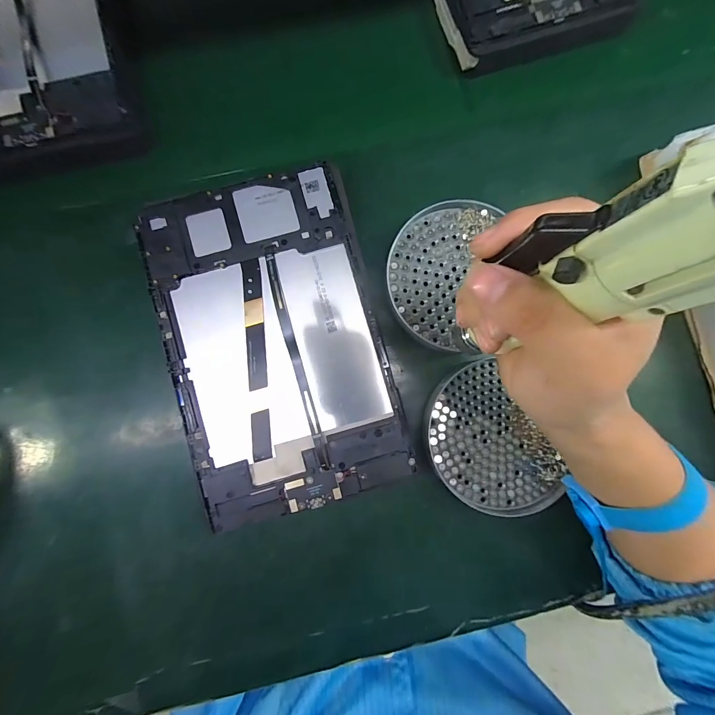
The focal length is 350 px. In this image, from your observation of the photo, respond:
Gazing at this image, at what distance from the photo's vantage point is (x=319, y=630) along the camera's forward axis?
26.9cm

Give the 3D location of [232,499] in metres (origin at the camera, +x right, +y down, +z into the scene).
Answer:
(-0.088, 0.099, 0.244)

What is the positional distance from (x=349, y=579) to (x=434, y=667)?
11.4cm

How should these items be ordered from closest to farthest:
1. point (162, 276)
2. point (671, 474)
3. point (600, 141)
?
point (671, 474), point (162, 276), point (600, 141)

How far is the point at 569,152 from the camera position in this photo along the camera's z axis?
0.31 meters

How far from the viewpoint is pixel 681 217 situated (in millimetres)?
97

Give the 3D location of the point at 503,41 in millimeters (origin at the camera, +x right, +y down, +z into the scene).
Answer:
(114, -251, 284)

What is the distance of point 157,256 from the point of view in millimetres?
249

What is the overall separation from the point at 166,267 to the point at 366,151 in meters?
0.18

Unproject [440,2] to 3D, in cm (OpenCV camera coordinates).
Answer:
(6.8, -29.7, 29.6)

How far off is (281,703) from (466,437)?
26.4 cm

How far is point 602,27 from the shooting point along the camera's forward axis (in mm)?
298

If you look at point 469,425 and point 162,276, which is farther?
point 469,425

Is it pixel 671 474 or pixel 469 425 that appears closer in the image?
pixel 671 474

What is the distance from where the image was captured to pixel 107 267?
14.76 inches

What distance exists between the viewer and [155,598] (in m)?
0.26

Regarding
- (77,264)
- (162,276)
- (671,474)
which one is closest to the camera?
(671,474)

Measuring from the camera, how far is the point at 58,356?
0.991 feet

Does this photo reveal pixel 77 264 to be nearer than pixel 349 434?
No

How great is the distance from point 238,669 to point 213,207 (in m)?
0.35

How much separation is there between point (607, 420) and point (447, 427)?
11.0cm

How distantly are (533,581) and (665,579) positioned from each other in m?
0.11

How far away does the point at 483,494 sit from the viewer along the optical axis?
0.27 m
